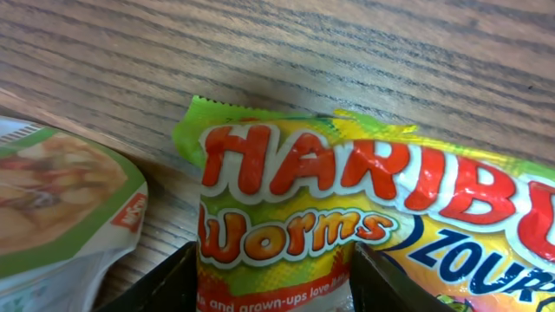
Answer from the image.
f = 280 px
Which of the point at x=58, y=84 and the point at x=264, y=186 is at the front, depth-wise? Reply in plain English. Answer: The point at x=264, y=186 sits closer.
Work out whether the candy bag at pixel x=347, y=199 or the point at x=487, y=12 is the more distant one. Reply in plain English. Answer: The farther one is the point at x=487, y=12.
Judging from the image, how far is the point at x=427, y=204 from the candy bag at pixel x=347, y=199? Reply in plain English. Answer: approx 2.6 cm
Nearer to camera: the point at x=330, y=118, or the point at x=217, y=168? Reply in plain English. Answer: The point at x=217, y=168.
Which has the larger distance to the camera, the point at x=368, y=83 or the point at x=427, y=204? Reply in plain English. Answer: Farther: the point at x=368, y=83
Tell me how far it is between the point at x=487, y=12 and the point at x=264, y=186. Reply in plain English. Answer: roughly 11.7 cm
